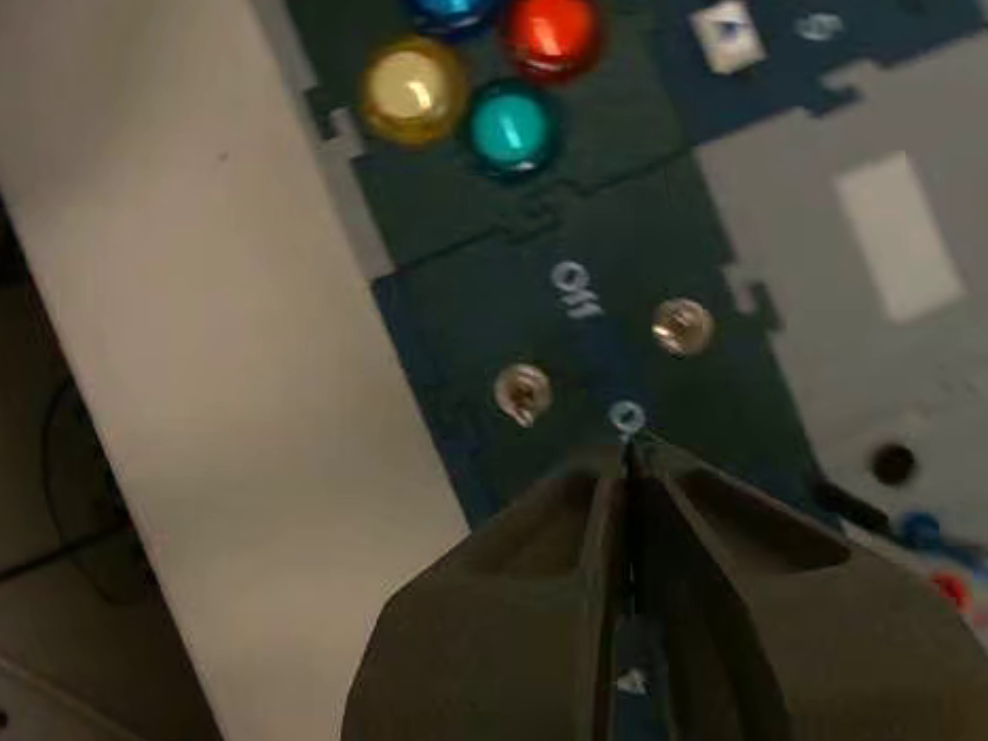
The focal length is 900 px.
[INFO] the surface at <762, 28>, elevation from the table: 9 cm.
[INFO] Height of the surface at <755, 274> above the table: 9 cm.
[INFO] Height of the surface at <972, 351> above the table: 8 cm.
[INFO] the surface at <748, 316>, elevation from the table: 9 cm.
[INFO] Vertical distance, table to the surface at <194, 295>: 0 cm.
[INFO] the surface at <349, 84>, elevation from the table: 9 cm.
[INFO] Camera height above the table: 37 cm.
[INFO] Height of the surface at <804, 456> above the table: 9 cm.
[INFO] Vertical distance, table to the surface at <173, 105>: 0 cm.
